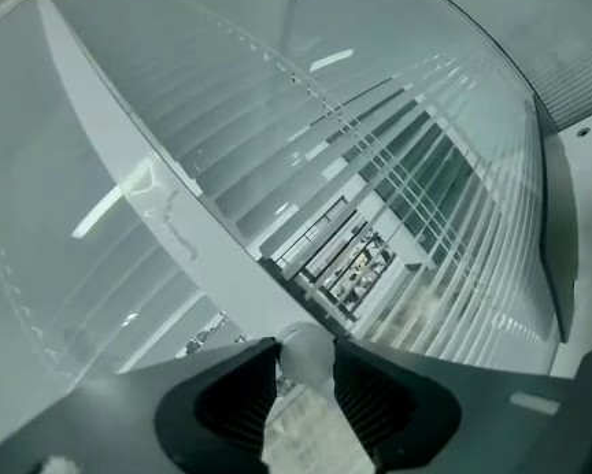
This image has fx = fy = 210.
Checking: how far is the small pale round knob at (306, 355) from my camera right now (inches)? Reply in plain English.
The scene depth at the small pale round knob at (306, 355) is 3.8 in.
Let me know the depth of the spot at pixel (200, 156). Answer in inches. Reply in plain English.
The range from the camera to the spot at pixel (200, 156) is 6.3 in.
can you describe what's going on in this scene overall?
it's a tilted, wide-angle indoor view with a greenish tint, looking at pale slatted blinds and shiny surfaces with light reflections. through the slats you can see a cluttered area with lots of small items. at the bottom, two dark ribbed gripper fingers are on either side of a pale round thing.
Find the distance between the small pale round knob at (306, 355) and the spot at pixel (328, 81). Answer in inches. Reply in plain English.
The actual distance between the small pale round knob at (306, 355) and the spot at pixel (328, 81) is close to 10.2 in.
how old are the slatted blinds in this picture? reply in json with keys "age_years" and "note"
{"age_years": null, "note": "can't tell the age of the blinds from a photo"}
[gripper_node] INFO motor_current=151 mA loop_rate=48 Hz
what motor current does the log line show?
151 mA
